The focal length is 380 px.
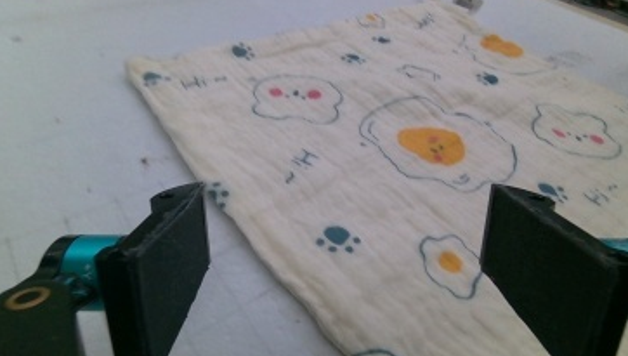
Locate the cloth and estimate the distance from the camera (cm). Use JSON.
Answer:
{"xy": [392, 143], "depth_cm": 21.5}

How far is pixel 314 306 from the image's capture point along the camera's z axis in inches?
5.38

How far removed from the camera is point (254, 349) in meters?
0.12

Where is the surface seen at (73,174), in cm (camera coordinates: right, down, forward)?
(-10.8, -0.2, 16.6)

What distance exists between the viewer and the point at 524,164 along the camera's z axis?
219 mm

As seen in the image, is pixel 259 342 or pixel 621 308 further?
pixel 259 342

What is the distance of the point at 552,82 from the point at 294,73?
21.1 centimetres

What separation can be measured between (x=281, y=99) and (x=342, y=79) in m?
0.05

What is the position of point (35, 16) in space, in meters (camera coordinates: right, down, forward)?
(-0.202, -0.117, 0.269)

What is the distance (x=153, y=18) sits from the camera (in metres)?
0.29

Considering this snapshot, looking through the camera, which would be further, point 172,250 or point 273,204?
point 273,204

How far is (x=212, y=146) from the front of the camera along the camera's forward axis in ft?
0.63

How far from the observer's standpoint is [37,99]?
20.0 centimetres

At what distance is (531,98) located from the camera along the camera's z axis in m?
0.28

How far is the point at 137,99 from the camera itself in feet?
0.70

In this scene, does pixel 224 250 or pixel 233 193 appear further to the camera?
pixel 233 193

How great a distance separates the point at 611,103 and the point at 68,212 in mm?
368

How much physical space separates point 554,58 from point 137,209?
0.37m
